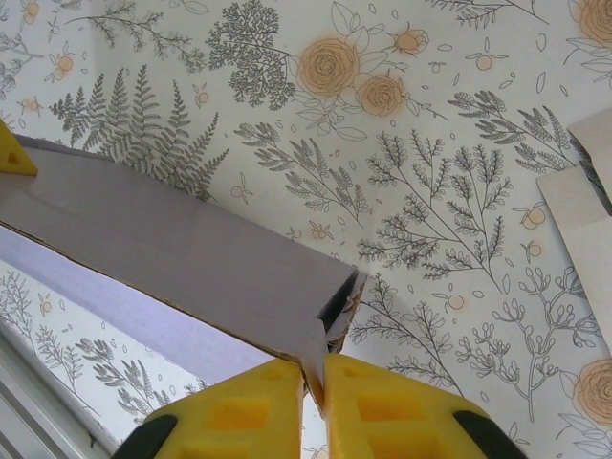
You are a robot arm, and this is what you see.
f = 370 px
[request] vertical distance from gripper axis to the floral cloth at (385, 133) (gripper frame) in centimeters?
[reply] 2.6cm up
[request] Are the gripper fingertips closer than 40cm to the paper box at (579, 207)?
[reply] yes
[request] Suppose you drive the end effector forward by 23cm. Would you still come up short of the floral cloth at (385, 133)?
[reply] no
